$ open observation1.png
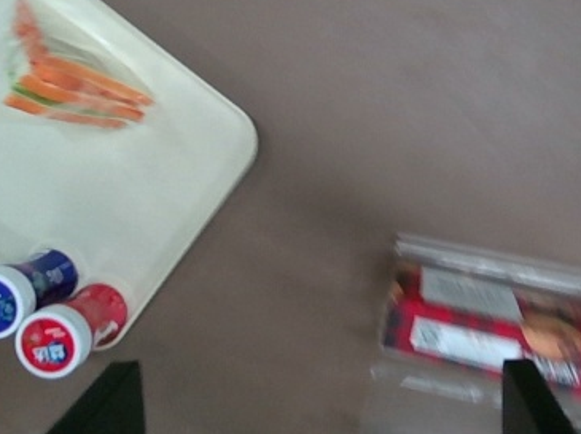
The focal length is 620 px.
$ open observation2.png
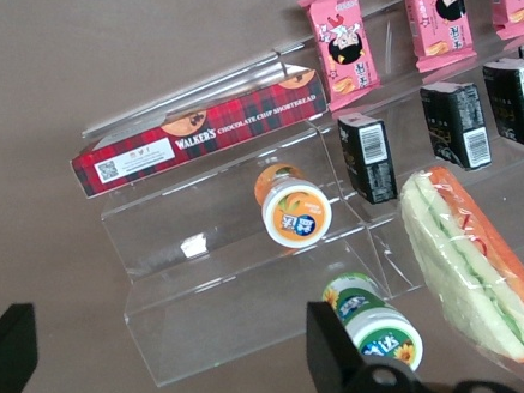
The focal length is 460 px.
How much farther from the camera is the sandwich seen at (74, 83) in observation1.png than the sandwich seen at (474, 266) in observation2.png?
5.5 inches

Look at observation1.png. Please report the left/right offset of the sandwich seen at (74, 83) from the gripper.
left: 8.7 inches

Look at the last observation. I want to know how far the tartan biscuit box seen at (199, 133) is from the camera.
roughly 16.6 inches

